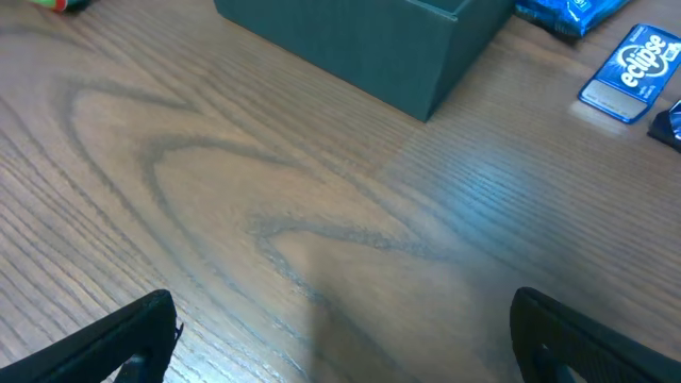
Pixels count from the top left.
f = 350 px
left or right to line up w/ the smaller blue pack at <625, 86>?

right

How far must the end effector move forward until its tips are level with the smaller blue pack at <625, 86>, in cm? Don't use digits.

sixteen centimetres

